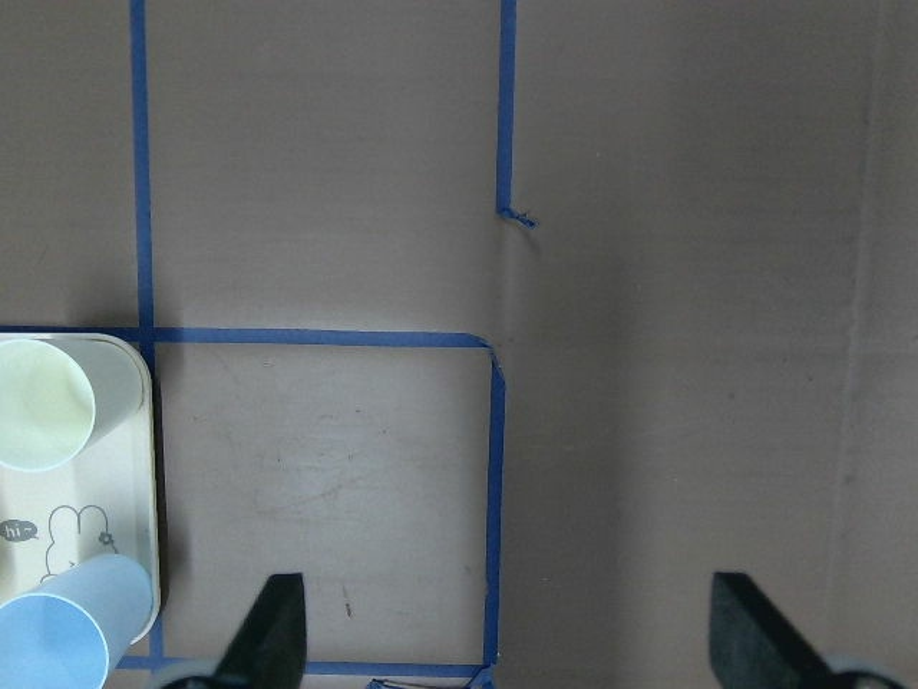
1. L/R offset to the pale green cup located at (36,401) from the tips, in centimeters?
30.6cm to the left
